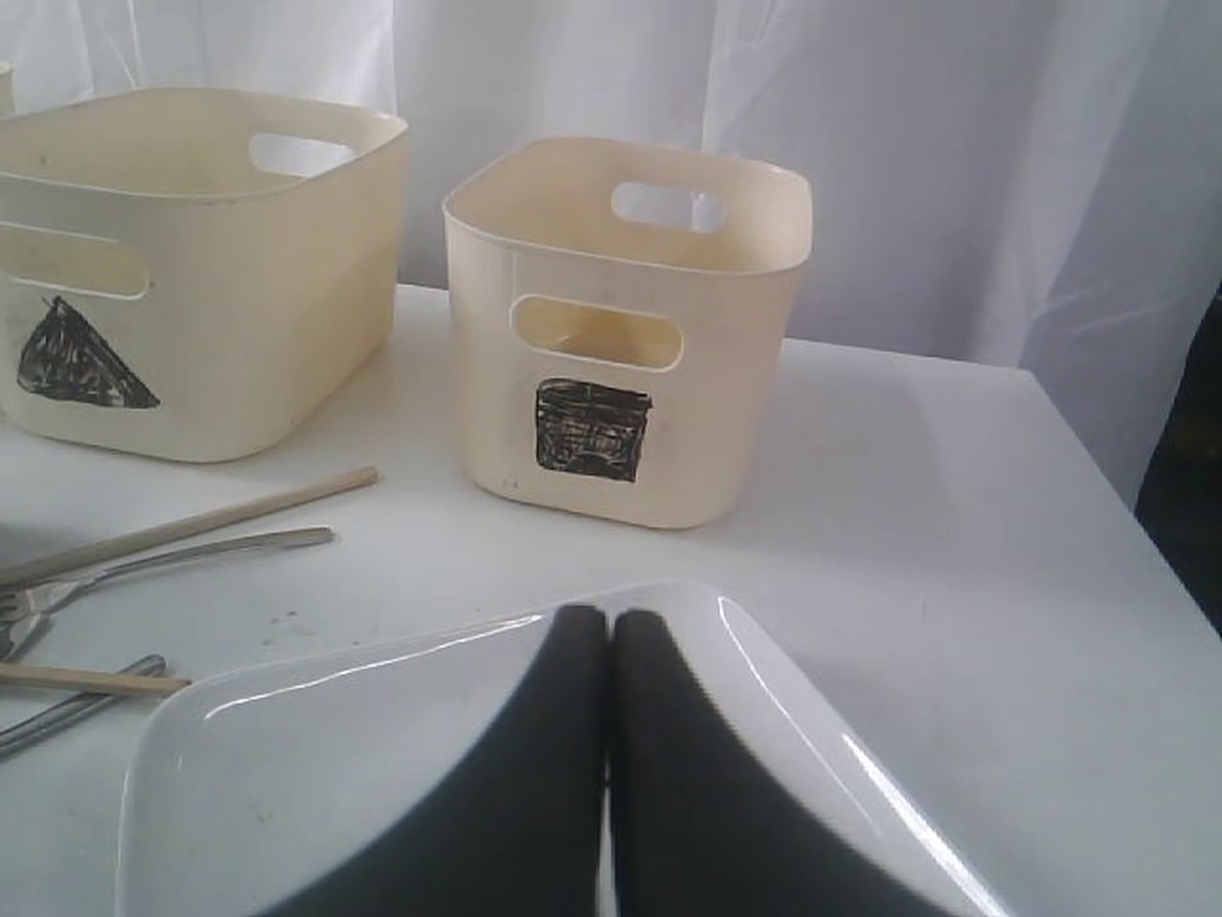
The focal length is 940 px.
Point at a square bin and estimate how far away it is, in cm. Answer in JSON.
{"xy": [617, 339], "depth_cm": 64.6}
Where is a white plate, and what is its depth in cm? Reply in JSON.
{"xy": [231, 820], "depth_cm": 32.0}
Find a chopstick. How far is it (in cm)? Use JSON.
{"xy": [121, 545], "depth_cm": 43.7}
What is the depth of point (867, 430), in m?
0.614
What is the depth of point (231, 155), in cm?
63.7
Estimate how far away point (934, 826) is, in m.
0.334
